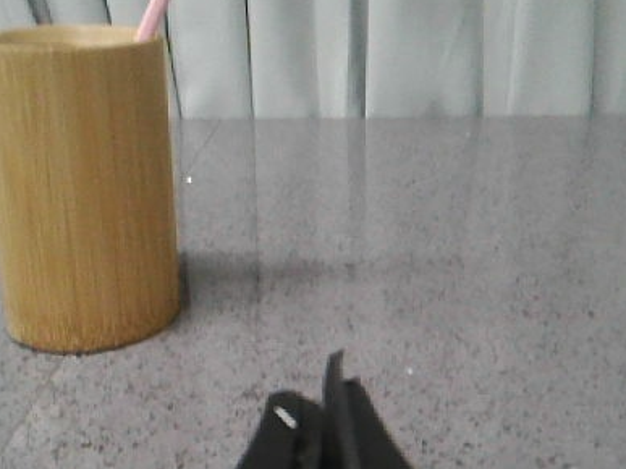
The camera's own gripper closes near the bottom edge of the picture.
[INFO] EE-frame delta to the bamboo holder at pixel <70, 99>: Left by 3.8 in, up by 0.4 in, forward by 8.4 in.
